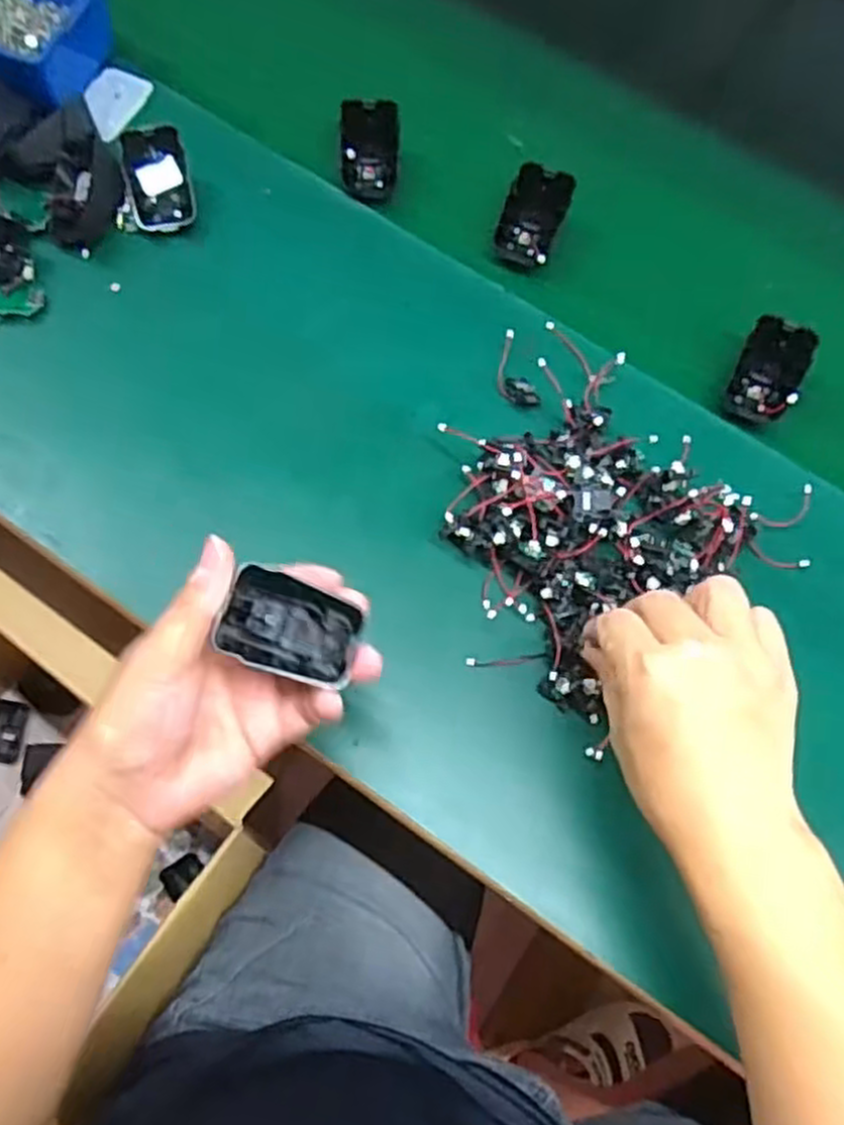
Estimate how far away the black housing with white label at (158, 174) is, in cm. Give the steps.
Opposite edges: (150, 127), (165, 235)
True size ~ 8.0 cm
Apparent size = sqrt((165 - 150)**2 + (235 - 127)**2) = 109 px
Focal length ~ 790 px
Distance = focal length * true size / apparent size = 790 * 8.0 / 109 = 58.0 cm
